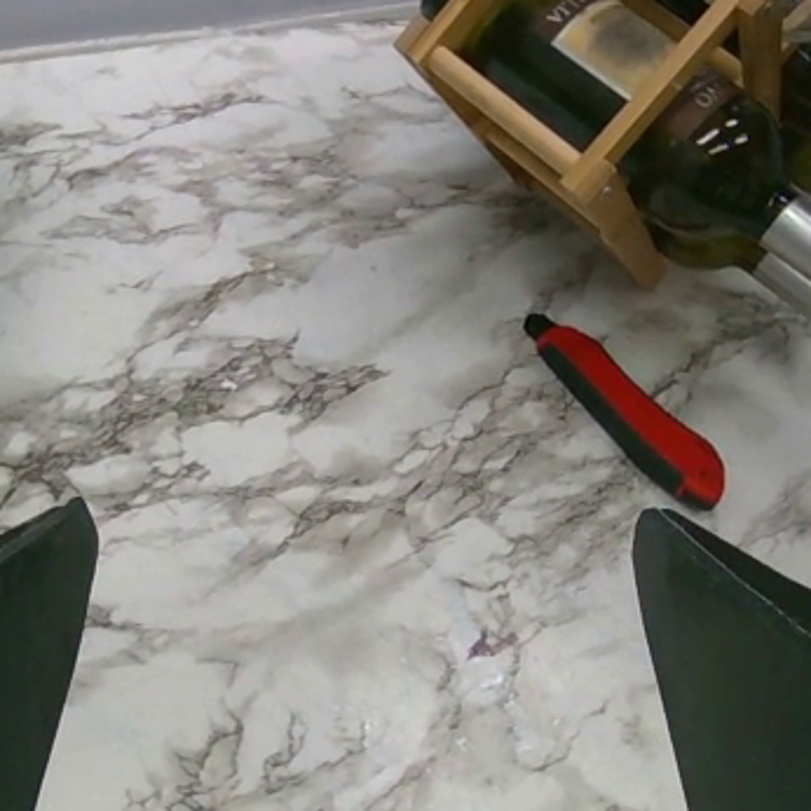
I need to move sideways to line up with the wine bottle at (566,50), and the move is 8.7 cm to the right.
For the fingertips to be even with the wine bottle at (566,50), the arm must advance 34.7 cm.
